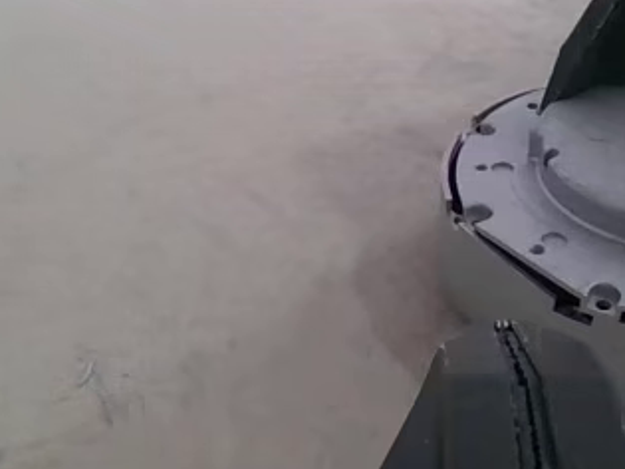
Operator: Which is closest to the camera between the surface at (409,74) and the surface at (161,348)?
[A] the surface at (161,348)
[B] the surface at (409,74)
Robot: A
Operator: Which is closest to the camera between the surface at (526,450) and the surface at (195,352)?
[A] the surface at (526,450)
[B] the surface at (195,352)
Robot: A
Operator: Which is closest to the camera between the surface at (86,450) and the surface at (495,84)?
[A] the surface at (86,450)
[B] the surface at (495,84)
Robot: A
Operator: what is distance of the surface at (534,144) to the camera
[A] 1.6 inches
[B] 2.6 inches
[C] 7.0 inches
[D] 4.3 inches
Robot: C
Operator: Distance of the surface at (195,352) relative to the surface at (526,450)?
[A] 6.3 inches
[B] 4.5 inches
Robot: B
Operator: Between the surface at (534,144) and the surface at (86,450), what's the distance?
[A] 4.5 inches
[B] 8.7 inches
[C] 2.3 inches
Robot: A
